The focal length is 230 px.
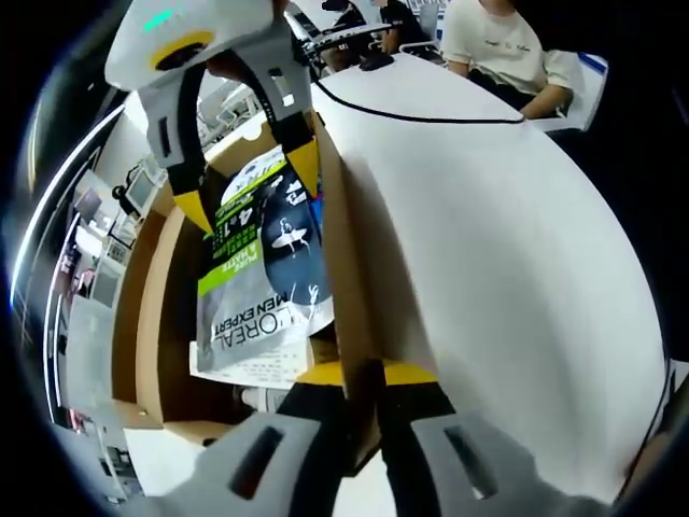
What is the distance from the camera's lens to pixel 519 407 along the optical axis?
0.104m

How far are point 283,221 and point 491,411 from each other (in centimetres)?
20.0

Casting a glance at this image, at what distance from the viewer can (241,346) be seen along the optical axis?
0.386ft

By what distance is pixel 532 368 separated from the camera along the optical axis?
4.44 inches

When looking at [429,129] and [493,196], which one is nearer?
[493,196]

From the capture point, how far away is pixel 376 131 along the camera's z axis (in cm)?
27.7

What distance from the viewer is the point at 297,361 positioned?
0.104 meters

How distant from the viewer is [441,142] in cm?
22.9

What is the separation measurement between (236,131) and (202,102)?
2.997 metres

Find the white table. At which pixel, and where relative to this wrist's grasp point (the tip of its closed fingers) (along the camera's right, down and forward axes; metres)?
(506, 248), offset (0.121, -0.061, 0.033)

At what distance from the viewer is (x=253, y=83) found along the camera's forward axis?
91 mm

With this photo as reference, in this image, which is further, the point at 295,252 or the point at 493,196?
the point at 493,196

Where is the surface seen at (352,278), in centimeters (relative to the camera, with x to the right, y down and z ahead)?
(-0.5, 1.1, 14.2)

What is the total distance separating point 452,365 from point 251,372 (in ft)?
0.428

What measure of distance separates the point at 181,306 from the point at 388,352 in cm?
18.2

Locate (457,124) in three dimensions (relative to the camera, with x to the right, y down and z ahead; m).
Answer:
(0.125, -0.177, 0.236)

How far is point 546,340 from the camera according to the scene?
117mm

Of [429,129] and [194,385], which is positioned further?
[429,129]
